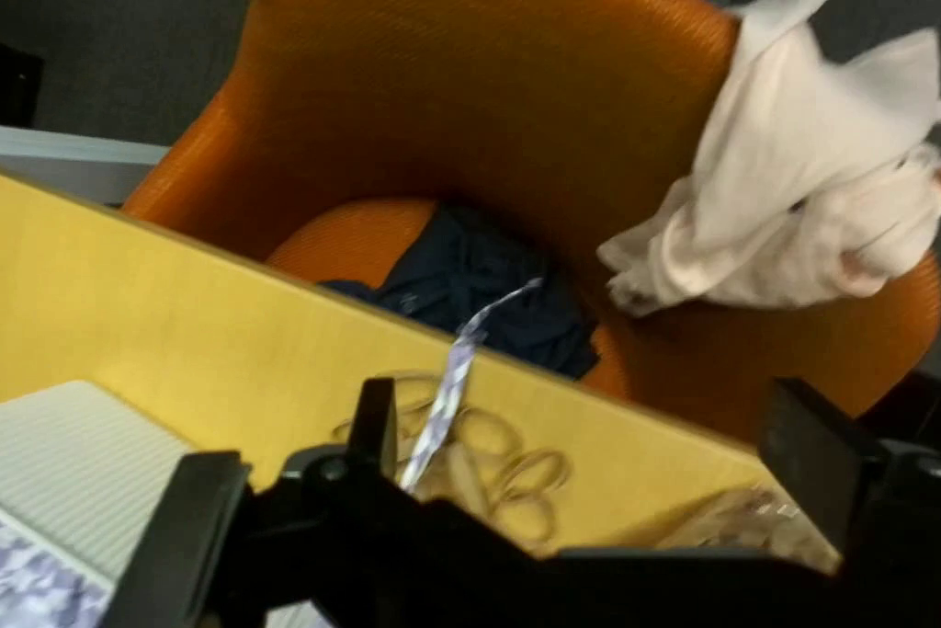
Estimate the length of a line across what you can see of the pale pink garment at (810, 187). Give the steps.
True span ≈ 13.5 cm
Edge pixels: (705, 128), (925, 252)
Span in the image = sqrt((925 - 705)^2 + (252 - 128)^2) = 253 px
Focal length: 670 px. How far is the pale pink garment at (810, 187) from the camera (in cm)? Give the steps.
Distance from the camera = focal length * true span / span in the image = 670 * 13.5 / 253 = 35.8 cm
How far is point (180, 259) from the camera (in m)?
0.476
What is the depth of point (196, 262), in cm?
47.5
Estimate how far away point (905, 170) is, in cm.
36.1
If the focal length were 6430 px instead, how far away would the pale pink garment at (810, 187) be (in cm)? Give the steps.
Distance from the camera = focal length * true span / span in the image = 6430 * 13.5 / 253 = 343.1 cm
